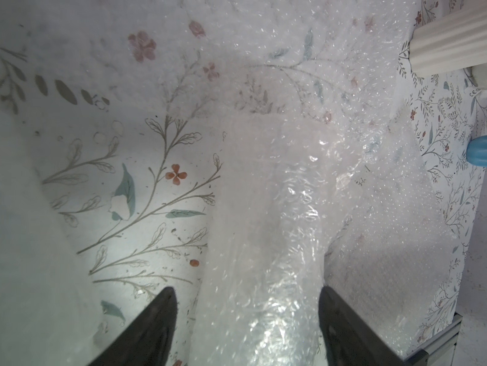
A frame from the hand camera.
Compared with the fingertips, the cream ribbed vase @ (452, 34) sits off to the side by 9in to the right.
The estimated depth of the cream ribbed vase @ (452, 34) from the camera is 9in.
